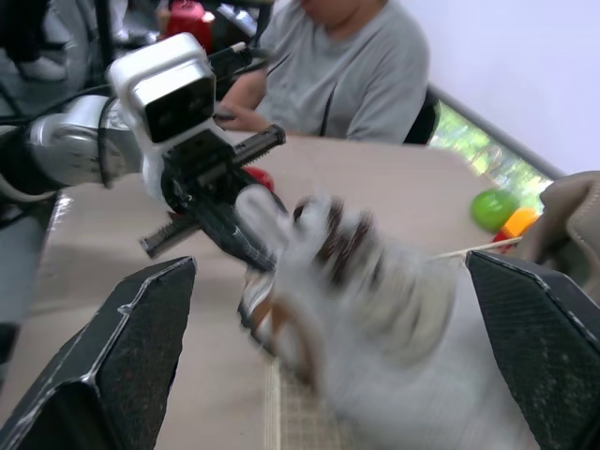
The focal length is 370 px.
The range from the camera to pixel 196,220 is 9 inches.
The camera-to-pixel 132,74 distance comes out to 7 inches.
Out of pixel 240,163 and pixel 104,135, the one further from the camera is pixel 104,135.
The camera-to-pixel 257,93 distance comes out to 38 inches.
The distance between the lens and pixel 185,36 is 8 inches.
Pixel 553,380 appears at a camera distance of 3 inches.
